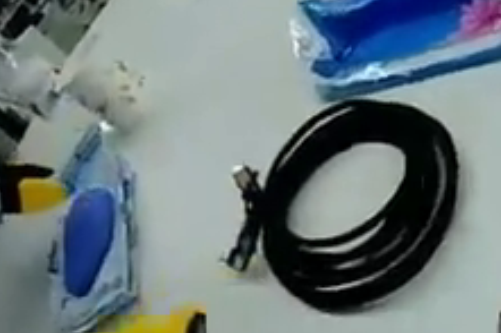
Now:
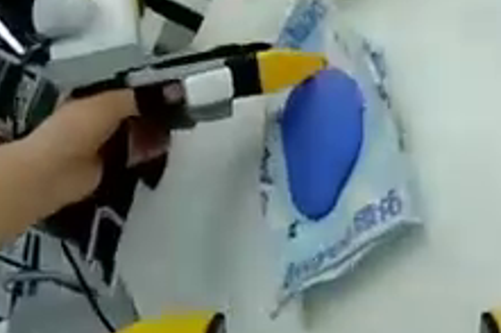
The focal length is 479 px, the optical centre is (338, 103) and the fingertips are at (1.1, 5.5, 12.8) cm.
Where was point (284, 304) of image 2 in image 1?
out of view
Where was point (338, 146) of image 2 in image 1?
[95, 245]
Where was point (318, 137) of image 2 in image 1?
[84, 238]
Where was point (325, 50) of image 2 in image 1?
[94, 174]
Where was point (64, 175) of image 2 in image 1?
out of view
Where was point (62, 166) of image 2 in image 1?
out of view
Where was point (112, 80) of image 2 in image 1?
out of view
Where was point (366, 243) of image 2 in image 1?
[102, 309]
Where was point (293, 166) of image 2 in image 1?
[68, 259]
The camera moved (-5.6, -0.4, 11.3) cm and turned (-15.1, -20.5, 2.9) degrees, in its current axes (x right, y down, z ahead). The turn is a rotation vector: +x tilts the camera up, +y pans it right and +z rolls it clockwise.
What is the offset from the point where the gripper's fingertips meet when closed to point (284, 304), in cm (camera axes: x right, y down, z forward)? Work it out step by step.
Match in image 1: out of view, so can't triangulate
Depth by eye ≈ 26.9 cm
Right of the camera ≈ -3.2 cm
Down from the camera ≈ 12.2 cm
Offset = (right, down, depth) − fingertips = (-3.2, 12.2, 26.9) − (1.1, 5.5, 12.8) = (-4.3, 6.7, 14.1) cm
Between the fingers? no
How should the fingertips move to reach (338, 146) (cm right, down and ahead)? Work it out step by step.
Match in image 1: (95, 245)
Lens distortion: too large to triangulate
Depth by eye ≈ 27.9 cm
Right of the camera = (x − centre x) × depth ÷ focal length = (338 − 338) × 27.9 ÷ 479 = 0.0 cm
Down from the camera = (y − centre y) × depth ÷ focal length = (146 − 103) × 27.9 ÷ 479 = 2.5 cm
Offset = (right, down, depth) − fingertips = (0.0, 2.5, 27.9) − (1.1, 5.5, 12.8) = (-1.1, -3.0, 15.1) cm
Between the fingers? no
